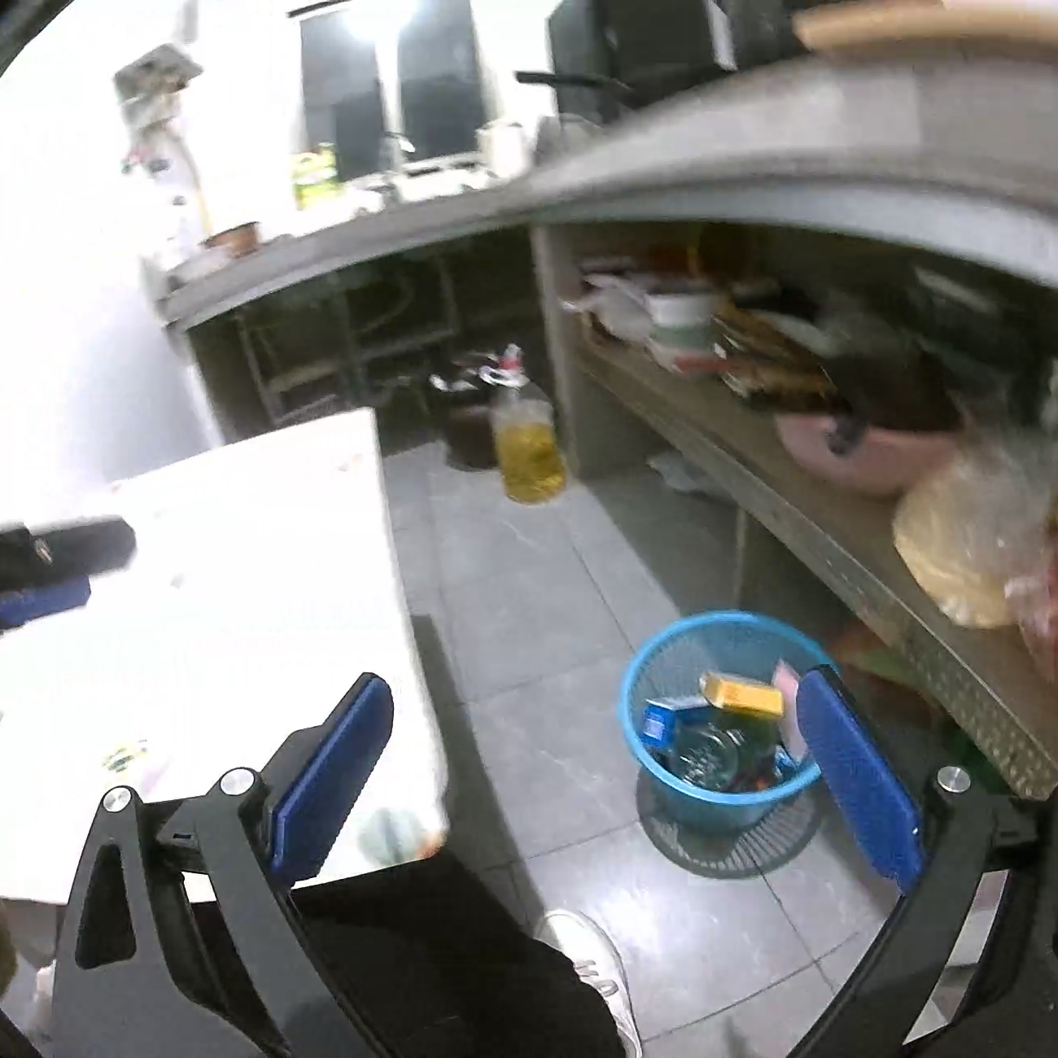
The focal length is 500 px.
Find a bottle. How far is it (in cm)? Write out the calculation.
Pixel: (526, 446)
Edges: (493, 430), (553, 418)
Size in pixels = sqrt((553 - 493)**2 + (430 - 418)**2) = 61 px
True size ~ 15.0 cm
Distance = focal length * true size / size in pixels = 500 * 15.0 / 61 = 123.0 cm
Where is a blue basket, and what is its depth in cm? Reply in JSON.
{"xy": [729, 640], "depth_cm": 61.4}
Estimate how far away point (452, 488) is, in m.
1.371
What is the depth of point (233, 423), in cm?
119.9
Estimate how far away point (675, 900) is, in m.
0.504
